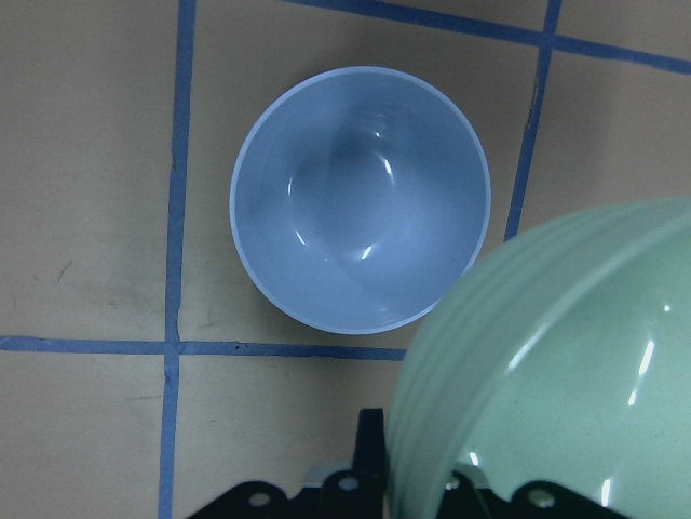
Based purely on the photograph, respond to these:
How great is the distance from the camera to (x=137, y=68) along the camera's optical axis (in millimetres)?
307

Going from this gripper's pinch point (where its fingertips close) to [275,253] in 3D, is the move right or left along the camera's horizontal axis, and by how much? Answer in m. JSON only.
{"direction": "left", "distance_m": 0.058}

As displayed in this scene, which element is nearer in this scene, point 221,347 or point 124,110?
point 124,110

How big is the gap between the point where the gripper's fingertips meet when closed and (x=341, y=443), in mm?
256

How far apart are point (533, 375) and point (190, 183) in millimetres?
248

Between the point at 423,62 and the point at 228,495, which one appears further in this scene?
the point at 423,62

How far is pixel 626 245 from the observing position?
10.3 centimetres

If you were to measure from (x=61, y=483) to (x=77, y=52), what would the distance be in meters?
0.299

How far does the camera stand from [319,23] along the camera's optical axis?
319 mm

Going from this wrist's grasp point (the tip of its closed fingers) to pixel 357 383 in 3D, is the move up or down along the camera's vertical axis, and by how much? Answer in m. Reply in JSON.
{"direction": "down", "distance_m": 0.037}

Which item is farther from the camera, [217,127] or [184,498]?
[184,498]

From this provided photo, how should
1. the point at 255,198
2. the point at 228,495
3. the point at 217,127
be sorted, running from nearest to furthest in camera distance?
the point at 228,495 < the point at 255,198 < the point at 217,127

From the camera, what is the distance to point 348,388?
1.274 ft

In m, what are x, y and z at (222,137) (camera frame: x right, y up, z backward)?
(-0.081, 0.080, -0.325)

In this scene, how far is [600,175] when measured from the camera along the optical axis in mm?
383

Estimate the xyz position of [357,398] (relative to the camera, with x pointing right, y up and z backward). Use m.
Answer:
(0.007, -0.107, -0.392)

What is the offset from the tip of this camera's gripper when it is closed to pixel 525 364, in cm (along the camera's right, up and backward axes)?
(4.6, 2.3, -0.6)

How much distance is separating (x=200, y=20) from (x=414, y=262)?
0.201 meters

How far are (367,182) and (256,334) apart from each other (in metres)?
0.136

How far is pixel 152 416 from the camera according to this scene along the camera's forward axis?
14.38 inches

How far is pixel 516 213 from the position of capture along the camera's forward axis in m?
0.377

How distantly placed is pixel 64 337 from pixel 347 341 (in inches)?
7.71

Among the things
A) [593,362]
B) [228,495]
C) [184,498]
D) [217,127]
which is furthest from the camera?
[184,498]

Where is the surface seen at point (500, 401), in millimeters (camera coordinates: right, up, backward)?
(51, -47, -168)

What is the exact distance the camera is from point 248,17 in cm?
31.1

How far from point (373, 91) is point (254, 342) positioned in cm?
19.4

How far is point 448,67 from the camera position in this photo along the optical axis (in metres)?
0.341
